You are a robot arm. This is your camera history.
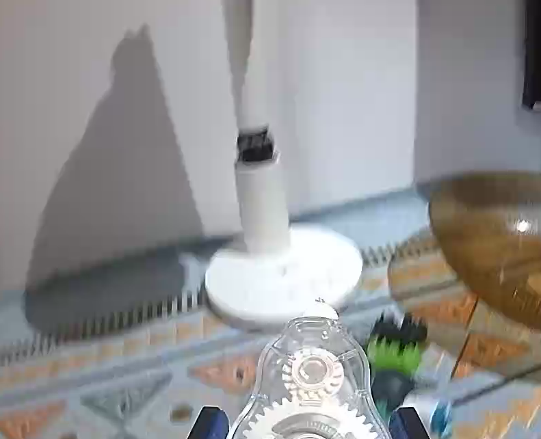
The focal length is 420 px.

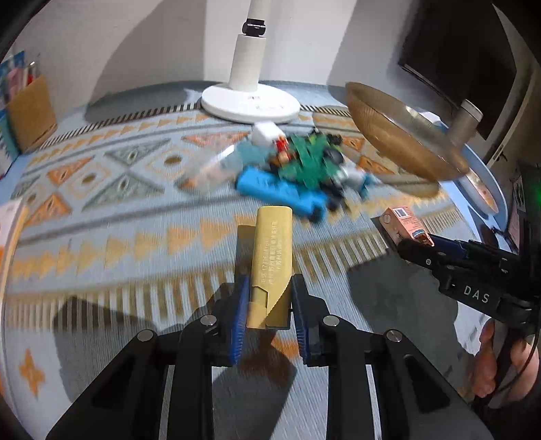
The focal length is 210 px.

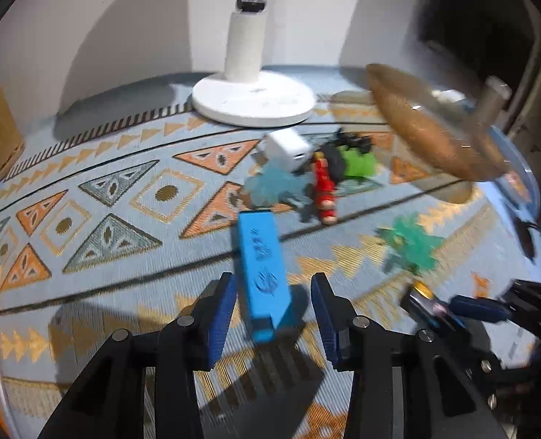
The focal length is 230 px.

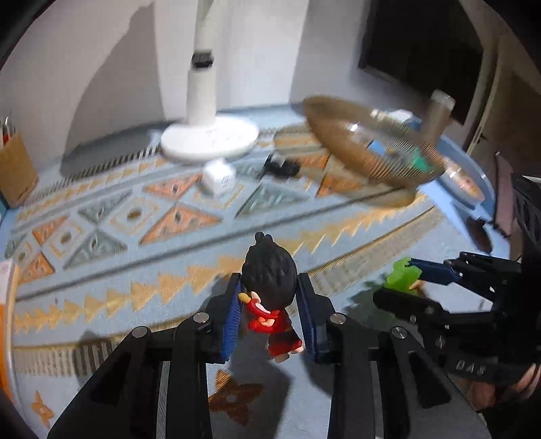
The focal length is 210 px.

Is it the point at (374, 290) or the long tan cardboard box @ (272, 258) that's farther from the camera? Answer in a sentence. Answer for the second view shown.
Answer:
Looking at the point at (374, 290) and the long tan cardboard box @ (272, 258), the one further back is the point at (374, 290).
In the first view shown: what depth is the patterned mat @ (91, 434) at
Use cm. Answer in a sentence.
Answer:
In camera coordinates, the patterned mat @ (91, 434) has a depth of 27.6 cm.
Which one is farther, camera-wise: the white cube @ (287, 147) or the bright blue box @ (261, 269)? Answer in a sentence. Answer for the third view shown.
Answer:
Of the white cube @ (287, 147) and the bright blue box @ (261, 269), the camera is farther from the white cube.
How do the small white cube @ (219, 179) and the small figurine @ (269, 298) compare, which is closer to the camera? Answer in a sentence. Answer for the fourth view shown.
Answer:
Weighing the small white cube @ (219, 179) against the small figurine @ (269, 298) for camera distance, the nearer is the small figurine.
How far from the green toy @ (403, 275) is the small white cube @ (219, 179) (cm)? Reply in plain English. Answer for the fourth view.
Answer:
Straight-line distance, the small white cube @ (219, 179) to the green toy @ (403, 275): 19.2 cm.
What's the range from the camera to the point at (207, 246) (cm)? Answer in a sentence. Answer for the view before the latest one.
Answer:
The z-distance from the camera to the point at (207, 246) is 14.1 cm.
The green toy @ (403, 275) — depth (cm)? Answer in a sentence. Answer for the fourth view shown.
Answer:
The image puts the green toy @ (403, 275) at a depth of 13.8 cm.
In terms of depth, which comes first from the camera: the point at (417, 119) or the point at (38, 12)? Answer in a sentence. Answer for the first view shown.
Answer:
Between the point at (417, 119) and the point at (38, 12), the lens is nearest to the point at (38, 12).
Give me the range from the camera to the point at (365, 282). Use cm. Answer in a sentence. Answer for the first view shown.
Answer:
The camera's distance to the point at (365, 282) comes out to 40.5 cm.
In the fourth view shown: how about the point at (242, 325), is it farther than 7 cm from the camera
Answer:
yep
